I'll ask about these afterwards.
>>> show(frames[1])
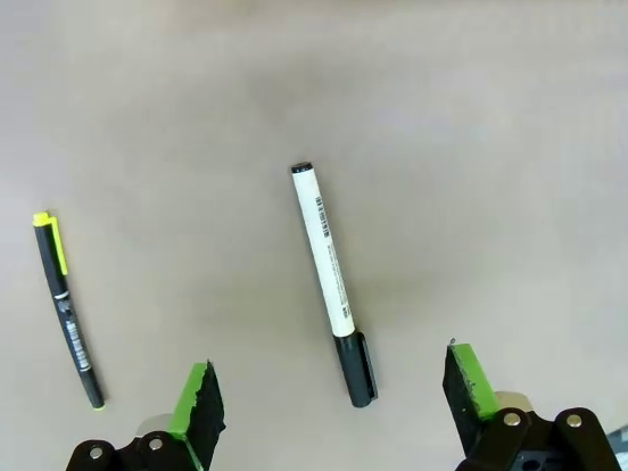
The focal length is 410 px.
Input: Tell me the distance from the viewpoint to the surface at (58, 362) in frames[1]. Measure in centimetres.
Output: 22.5
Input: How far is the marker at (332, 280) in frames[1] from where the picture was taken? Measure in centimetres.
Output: 19.8
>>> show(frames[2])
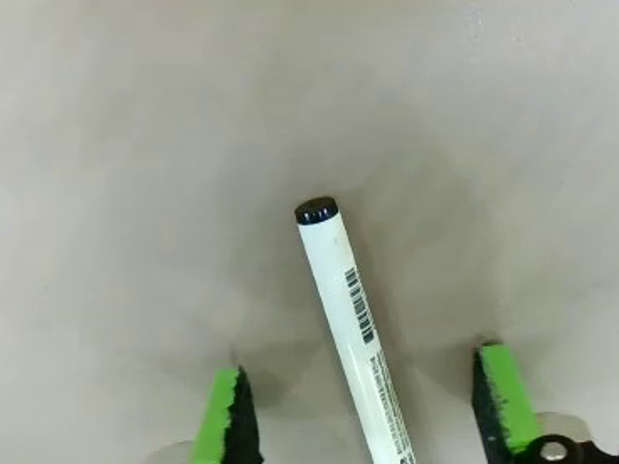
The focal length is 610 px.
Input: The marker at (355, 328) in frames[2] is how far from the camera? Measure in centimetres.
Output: 14.3
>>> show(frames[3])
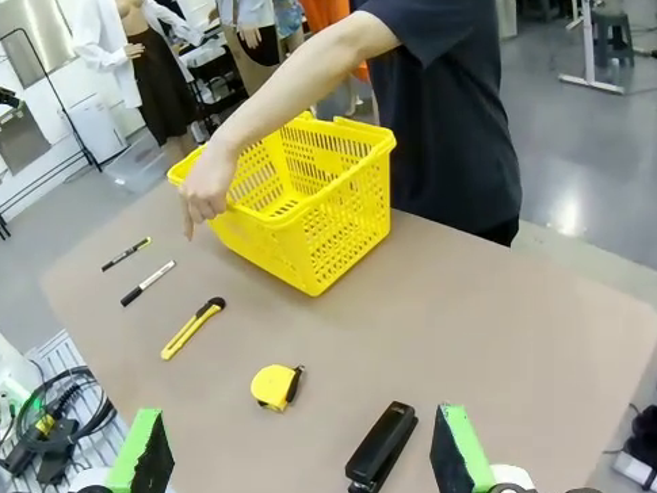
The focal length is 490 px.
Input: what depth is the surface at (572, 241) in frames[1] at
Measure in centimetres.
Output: 19.9
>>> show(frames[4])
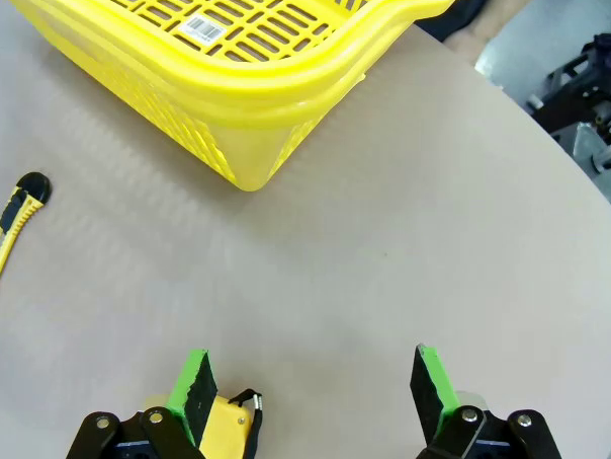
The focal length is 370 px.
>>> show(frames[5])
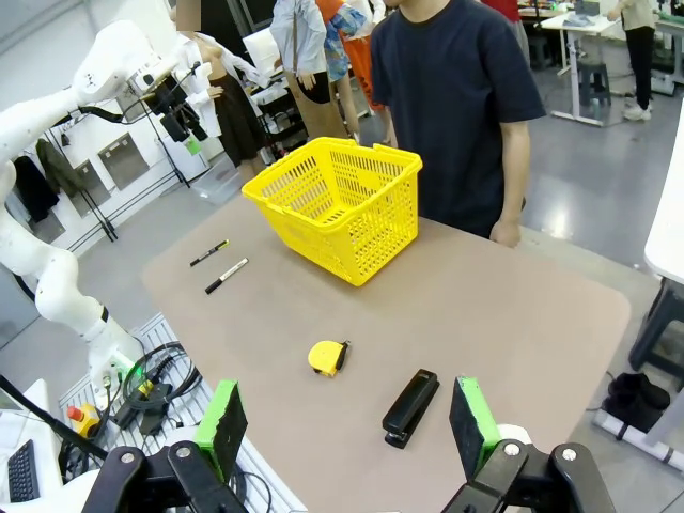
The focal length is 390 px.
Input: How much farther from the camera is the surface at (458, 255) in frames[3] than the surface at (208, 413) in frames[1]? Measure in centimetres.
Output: 65.0
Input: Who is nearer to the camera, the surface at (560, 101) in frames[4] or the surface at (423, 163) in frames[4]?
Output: surface at (423, 163) in frames[4]
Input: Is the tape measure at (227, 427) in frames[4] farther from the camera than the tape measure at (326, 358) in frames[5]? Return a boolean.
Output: False
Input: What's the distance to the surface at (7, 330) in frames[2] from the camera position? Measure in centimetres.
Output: 16.2
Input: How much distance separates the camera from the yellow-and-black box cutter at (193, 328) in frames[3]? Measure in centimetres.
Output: 78.7
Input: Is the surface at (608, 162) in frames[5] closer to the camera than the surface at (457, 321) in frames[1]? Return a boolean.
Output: False
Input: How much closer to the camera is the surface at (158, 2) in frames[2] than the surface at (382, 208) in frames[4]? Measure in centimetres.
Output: 14.9
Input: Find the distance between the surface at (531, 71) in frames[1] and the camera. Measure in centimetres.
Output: 17.2
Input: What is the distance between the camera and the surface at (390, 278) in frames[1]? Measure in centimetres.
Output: 20.5
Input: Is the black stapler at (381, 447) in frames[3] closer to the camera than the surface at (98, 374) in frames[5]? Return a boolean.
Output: True
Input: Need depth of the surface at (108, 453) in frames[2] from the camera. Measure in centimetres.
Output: 17.6
